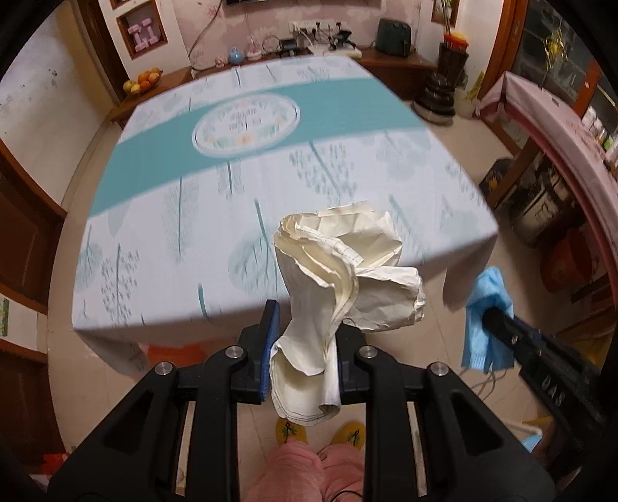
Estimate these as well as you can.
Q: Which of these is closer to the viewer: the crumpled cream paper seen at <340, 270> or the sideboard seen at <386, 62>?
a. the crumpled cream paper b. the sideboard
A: a
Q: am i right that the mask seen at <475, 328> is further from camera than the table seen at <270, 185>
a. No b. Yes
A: a
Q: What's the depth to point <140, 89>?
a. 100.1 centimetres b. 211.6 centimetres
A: a
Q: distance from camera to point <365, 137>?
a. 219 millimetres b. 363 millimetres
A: b
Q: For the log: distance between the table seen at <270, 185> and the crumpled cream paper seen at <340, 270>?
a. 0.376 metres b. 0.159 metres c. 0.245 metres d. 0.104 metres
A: c
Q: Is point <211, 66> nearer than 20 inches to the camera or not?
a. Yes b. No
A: b
